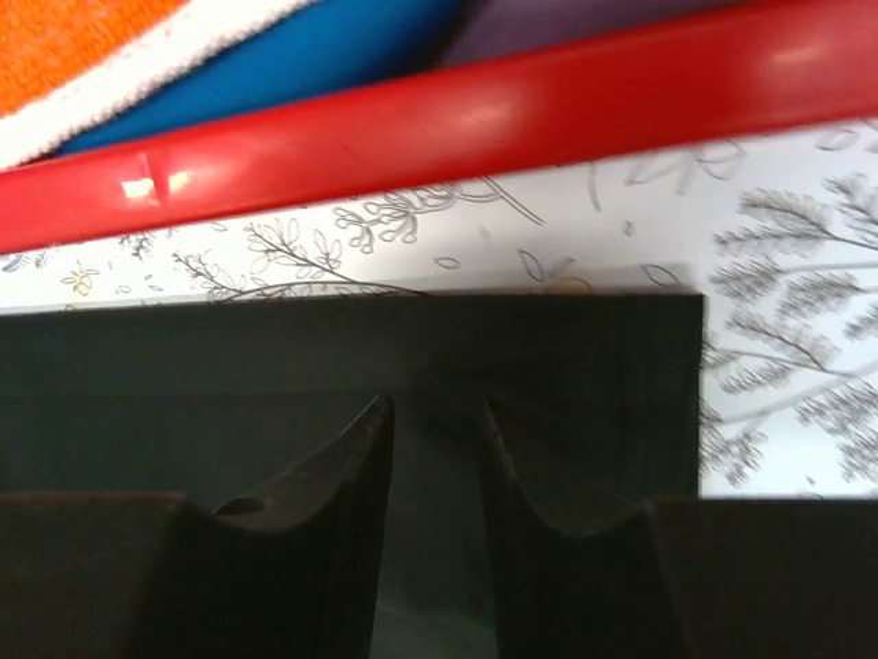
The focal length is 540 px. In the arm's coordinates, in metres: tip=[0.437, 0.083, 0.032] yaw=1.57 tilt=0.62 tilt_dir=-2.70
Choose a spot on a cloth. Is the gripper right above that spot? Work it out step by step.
Cloth: pixel (80, 58)
Spot straight below the gripper: (454, 378)
Error right in the image ≈ -0.032 m
Error up in the image ≈ 0.079 m
Image right, in the arm's axes = (cos(yaw), sin(yaw)) = (cos(1.57), sin(1.57)) = (0.001, 1.000)
Image up, in the arm's axes = (-sin(yaw), cos(yaw)) = (-1.000, 0.001)
Move = error right × image right + error up × image up = -0.032 × (0.001, 1.000) + 0.079 × (-1.000, 0.001) = (-0.079, -0.032) m
New position = tip + move = (0.437, 0.083) + (-0.079, -0.032) = (0.358, 0.051) m
Length of the move = √((-0.079)² + (-0.032)²) = 0.085 m
Lined up (within 0.02 m)? 0.085 ≥ 0.02, so no
